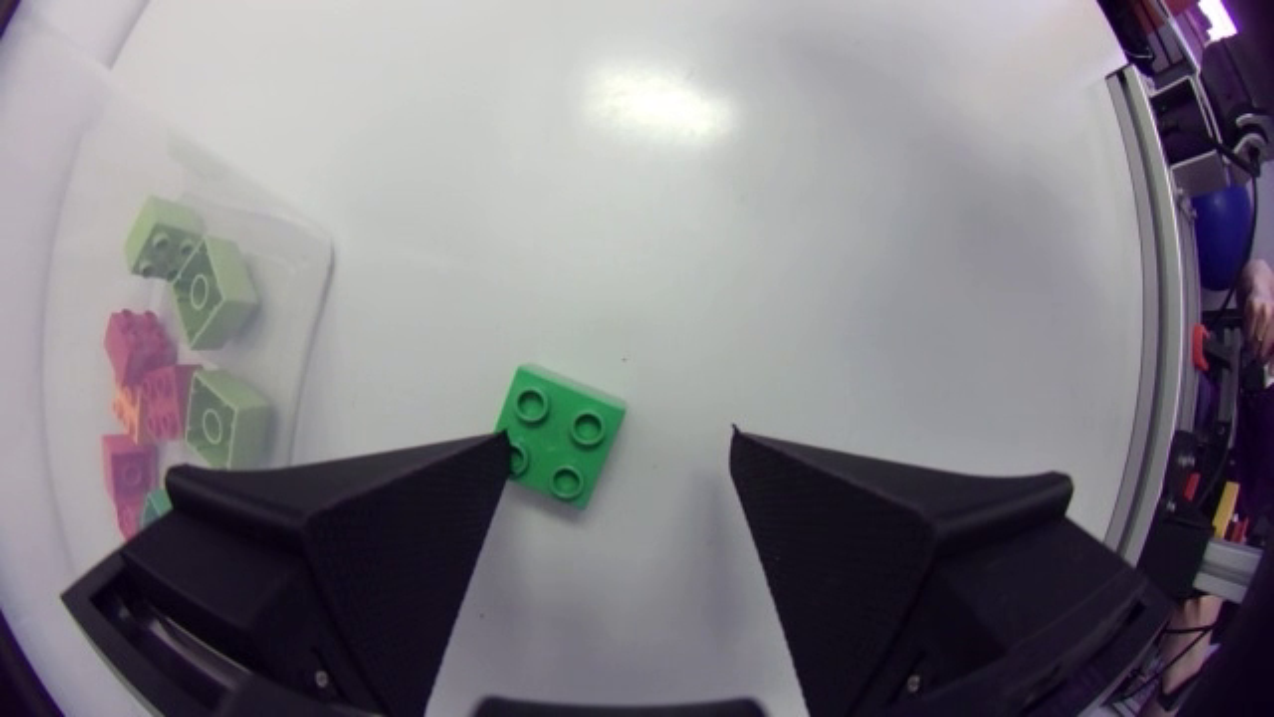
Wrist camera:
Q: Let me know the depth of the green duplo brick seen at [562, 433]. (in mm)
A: 120 millimeters
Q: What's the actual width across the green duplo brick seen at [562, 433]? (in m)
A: 0.031 meters
